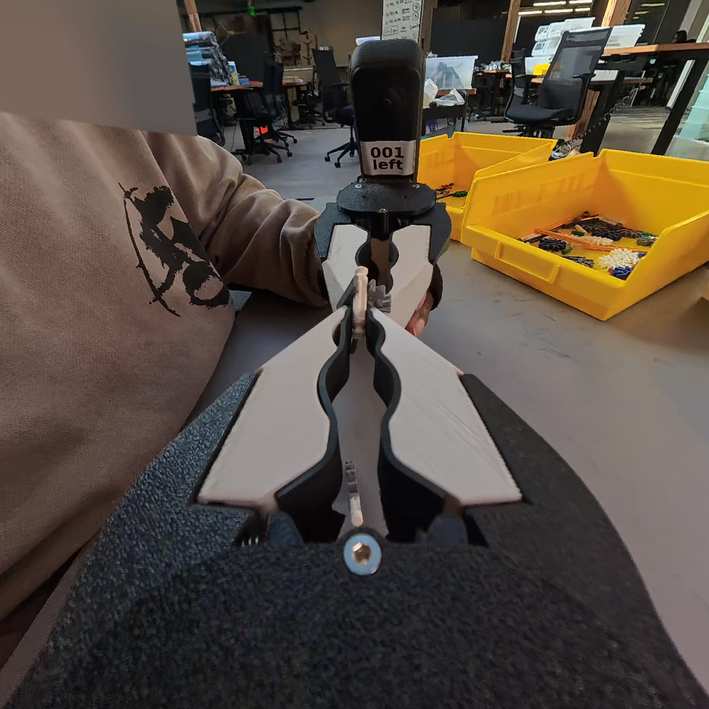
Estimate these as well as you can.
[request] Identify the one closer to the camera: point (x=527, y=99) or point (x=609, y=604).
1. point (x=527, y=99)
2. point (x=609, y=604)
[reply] 2
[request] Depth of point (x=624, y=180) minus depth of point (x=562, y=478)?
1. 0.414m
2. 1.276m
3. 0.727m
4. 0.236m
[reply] 1
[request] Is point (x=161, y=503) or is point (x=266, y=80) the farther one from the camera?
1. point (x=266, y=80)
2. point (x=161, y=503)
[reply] 1
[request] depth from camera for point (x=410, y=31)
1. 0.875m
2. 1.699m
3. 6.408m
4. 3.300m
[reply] 2
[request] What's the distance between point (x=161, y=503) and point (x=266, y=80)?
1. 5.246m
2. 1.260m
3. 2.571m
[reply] 1
